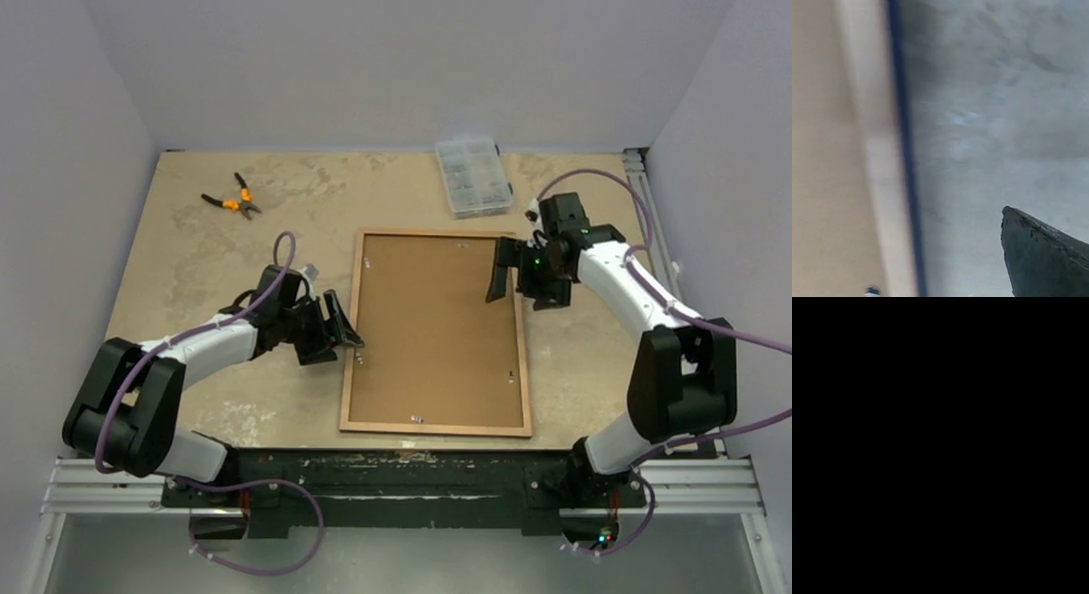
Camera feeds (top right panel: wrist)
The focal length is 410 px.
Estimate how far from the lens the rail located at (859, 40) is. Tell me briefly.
The rail located at (859, 40) appears at a camera distance of 15.6 cm.
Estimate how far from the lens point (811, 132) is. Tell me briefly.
Point (811, 132) appears at a camera distance of 18.4 cm.
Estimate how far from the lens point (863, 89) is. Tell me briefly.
Point (863, 89) appears at a camera distance of 16.7 cm.
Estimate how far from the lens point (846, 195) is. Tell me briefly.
Point (846, 195) appears at a camera distance of 20.3 cm.
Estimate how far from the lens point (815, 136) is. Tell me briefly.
Point (815, 136) appears at a camera distance of 18.6 cm.
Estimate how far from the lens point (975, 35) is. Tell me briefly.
Point (975, 35) appears at a camera distance of 14.9 cm.
